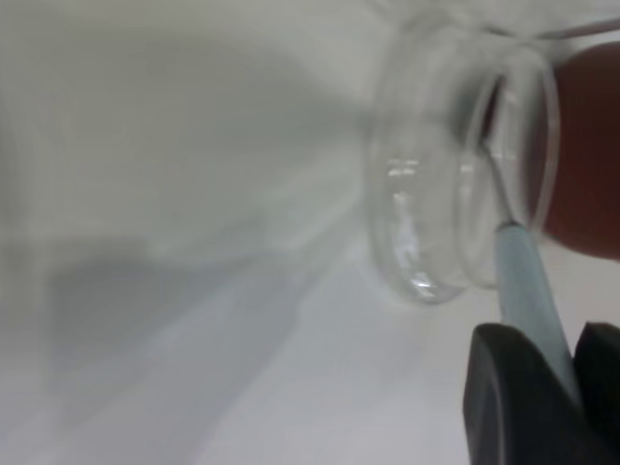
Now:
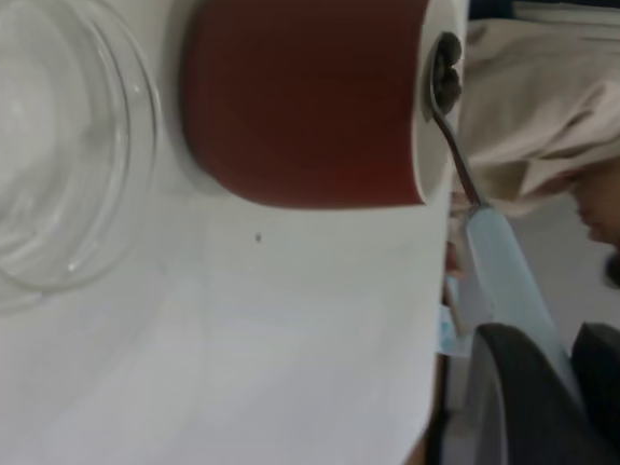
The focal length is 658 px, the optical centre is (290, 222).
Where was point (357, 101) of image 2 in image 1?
out of view
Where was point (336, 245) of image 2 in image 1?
[600, 312]
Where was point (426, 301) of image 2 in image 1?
out of view
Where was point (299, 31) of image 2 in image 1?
out of view
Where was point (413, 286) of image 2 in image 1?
out of view
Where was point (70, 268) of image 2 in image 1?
[456, 281]
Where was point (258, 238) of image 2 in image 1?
[555, 289]
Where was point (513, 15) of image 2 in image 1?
out of view
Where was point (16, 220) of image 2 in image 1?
[438, 232]
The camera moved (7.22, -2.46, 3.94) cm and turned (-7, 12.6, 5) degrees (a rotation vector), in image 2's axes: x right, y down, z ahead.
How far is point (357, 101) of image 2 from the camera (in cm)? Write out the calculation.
Match in image 1: out of view, so can't triangulate
Depth ≈ 20.6 cm
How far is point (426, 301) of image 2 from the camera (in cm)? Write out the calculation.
Match in image 1: out of view, so can't triangulate
Depth ≈ 71.0 cm
